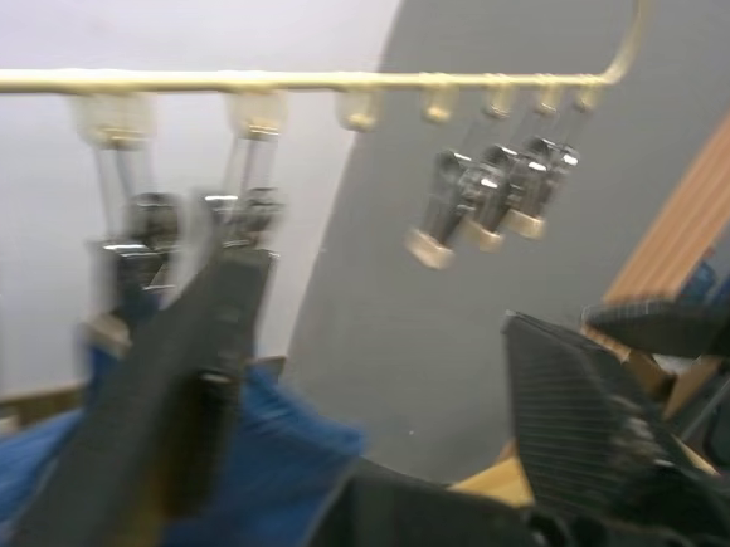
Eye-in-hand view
- Give the range difference of the surface at <268, 274> relative to the surface at <241, 380>. Reply in plain English.
- Around 25 mm, I think.
- Give the range difference of the surface at <315, 58> relative to the surface at <266, 209>. Reply in plain English.
- Around 693 mm, I think.
- Give the range difference of the surface at <526, 357> relative to the surface at <68, 77>. Reply in plain English.
- Around 27 mm, I think.
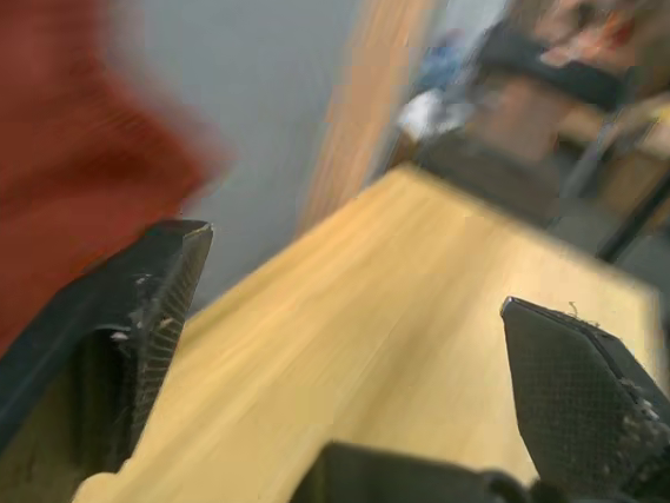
- Give the range difference of the surface at <246, 381> relative to the surface at <629, 439>. Reply in plain English.
- Around 233 mm, I think.
- Give the range difference of the surface at <363, 410> relative to the surface at <331, 496>. Reply in plain English.
- Around 257 mm, I think.
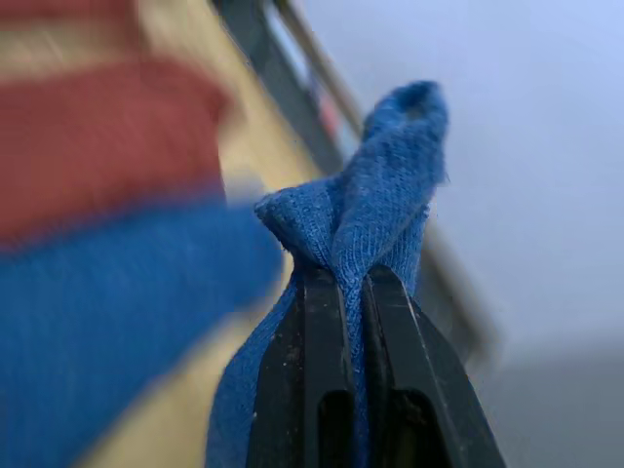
- Give the range difference of the surface at <314, 222> relative to the surface at <330, 307>. Reply in plain English.
- Around 22 mm, I think.
